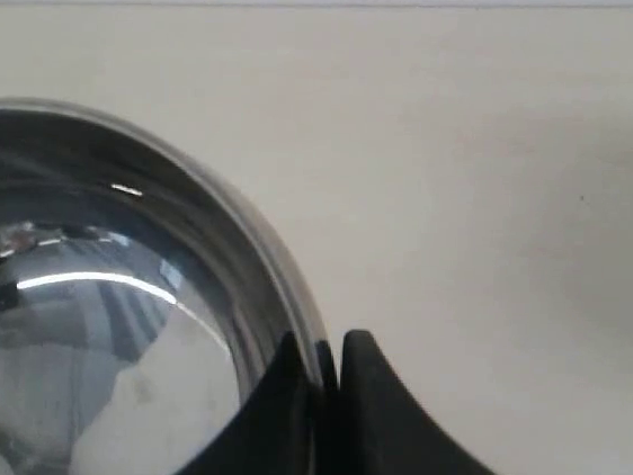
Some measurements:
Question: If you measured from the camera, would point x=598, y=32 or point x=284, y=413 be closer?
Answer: Point x=284, y=413.

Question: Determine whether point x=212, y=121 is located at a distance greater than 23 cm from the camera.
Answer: Yes.

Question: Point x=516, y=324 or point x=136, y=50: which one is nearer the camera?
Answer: Point x=516, y=324.

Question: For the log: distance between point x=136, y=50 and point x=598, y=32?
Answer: 31.1 cm.

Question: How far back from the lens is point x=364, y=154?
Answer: 33.9 cm.

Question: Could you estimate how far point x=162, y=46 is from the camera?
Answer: 40.1 cm.

